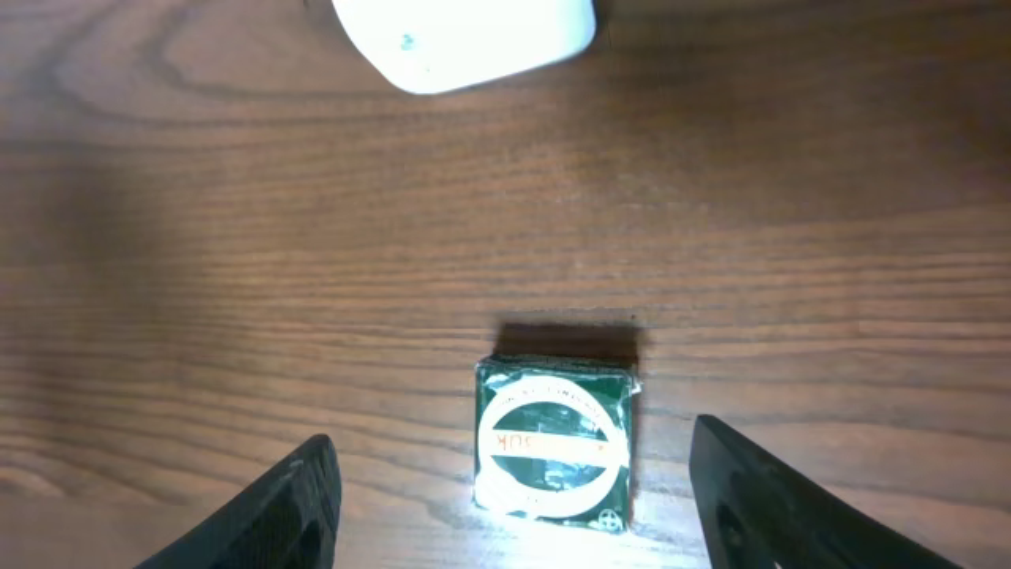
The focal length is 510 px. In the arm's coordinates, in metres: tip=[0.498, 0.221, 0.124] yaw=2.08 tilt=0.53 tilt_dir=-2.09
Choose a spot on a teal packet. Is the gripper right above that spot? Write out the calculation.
Teal packet: pixel (553, 440)
Where the gripper would land: (580, 381)
Error right in the image ≈ -0.010 m
Error up in the image ≈ -0.023 m
Image right, in the arm's axes = (cos(yaw), sin(yaw)) = (cos(2.08), sin(2.08)) = (-0.487, 0.873)
Image up, in the arm's axes = (-sin(yaw), cos(yaw)) = (-0.873, -0.487)
Move = error right * image right + error up * image up = -0.010 * (-0.487, 0.873) + (-0.023) * (-0.873, -0.487) = (0.025, 0.002) m
New position = tip + move = (0.498, 0.221) + (0.025, 0.002) = (0.523, 0.223) m
Length of the move = sqrt(0.025^2 + 0.002^2) = 0.025 m
Lined up (within 0.02 m)? 0.025 >= 0.02, so no
